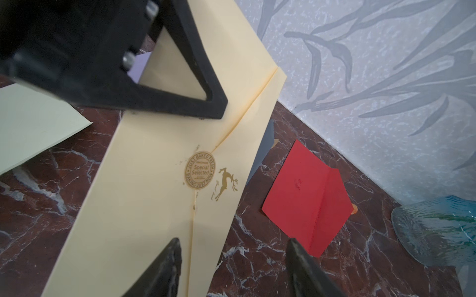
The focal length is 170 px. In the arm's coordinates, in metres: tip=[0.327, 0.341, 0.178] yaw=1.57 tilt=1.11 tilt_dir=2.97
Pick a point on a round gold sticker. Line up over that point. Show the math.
Round gold sticker: pixel (200, 170)
Spot straight below the gripper: (213, 253)
Offset right in the picture ≈ -0.024 m
Offset up in the picture ≈ 0.041 m
Picture right, in the arm's axes = (cos(yaw), sin(yaw)) = (cos(1.57), sin(1.57)) = (0.001, 1.000)
Picture up, in the arm's axes = (-sin(yaw), cos(yaw)) = (-1.000, 0.001)
Move = offset right * picture right + offset up * picture up = -0.024 * (0.001, 1.000) + 0.041 * (-1.000, 0.001) = (-0.041, -0.024) m
Target = tip + move = (0.327, 0.341) + (-0.041, -0.024) = (0.286, 0.317) m
Length of the move = sqrt((-0.041)^2 + (-0.024)^2) = 0.048 m
Lined up already (within 0.02 m)? 0.048 >= 0.02, so no
